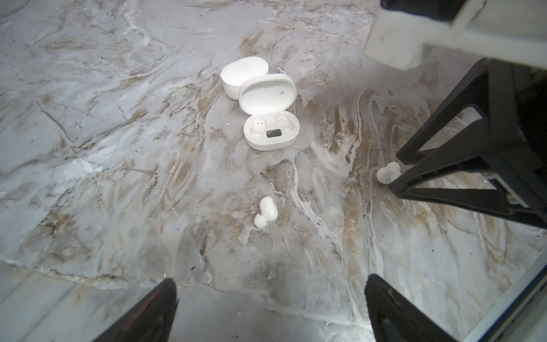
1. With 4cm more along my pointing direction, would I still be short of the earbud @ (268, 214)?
Yes
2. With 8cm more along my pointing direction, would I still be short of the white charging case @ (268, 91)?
Yes
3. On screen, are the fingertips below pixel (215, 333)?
No
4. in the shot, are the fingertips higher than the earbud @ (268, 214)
No
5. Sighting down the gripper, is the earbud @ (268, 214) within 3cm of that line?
Yes
